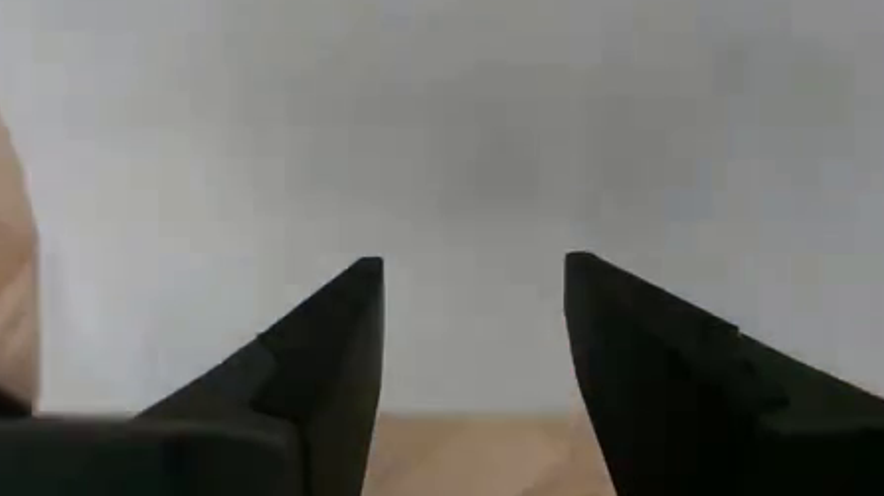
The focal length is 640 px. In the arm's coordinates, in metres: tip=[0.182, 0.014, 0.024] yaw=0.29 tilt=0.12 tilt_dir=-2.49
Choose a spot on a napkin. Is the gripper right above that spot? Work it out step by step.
Napkin: at (469, 87)
Spot straight below the gripper: (480, 197)
Offset right in the picture: about -0.003 m
Offset up in the picture: about 0.025 m
Picture right, in the arm's axes = (cos(yaw), sin(yaw)) = (cos(0.29), sin(0.29)) = (0.958, 0.286)
Picture up, in the arm's axes = (-sin(yaw), cos(yaw)) = (-0.286, 0.958)
Move = offset right * picture right + offset up * picture up = -0.003 * (0.958, 0.286) + 0.025 * (-0.286, 0.958) = (-0.010, 0.023) m
New position = tip + move = (0.182, 0.014) + (-0.010, 0.023) = (0.172, 0.037) m
Distance to move = sqrt((-0.010)^2 + 0.023^2) = 0.025 m
Lined up (within 0.02 m)? 0.025 >= 0.02, so no
